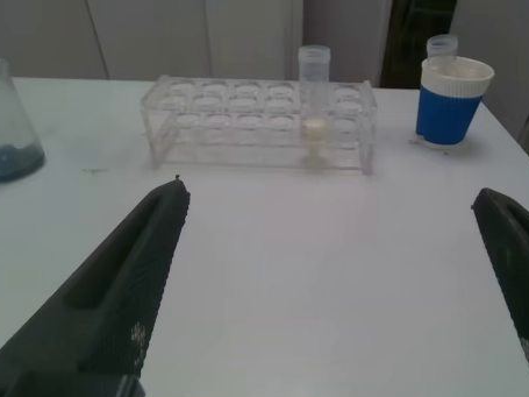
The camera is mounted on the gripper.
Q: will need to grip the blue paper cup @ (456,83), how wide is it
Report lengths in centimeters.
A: I'd estimate 6.2 centimeters.
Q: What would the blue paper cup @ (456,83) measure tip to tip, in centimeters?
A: close to 9.9 centimeters
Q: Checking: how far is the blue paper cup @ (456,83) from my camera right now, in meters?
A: Estimated at 0.395 meters.
